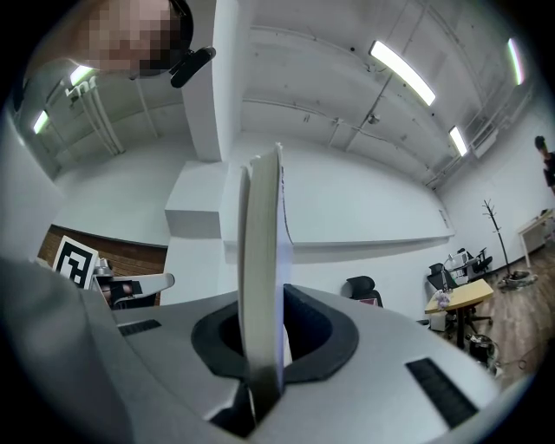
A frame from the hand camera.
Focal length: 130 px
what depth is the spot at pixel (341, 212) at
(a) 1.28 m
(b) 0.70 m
(a)

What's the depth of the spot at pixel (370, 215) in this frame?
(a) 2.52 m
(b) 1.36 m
(b)

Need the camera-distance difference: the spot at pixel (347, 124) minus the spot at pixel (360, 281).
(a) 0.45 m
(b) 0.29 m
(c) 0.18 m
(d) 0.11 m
(a)

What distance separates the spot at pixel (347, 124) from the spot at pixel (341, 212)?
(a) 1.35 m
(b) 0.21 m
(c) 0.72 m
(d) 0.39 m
(a)

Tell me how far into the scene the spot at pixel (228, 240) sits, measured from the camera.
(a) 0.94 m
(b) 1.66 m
(a)

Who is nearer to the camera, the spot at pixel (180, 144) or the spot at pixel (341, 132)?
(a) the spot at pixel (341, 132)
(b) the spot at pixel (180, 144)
(b)

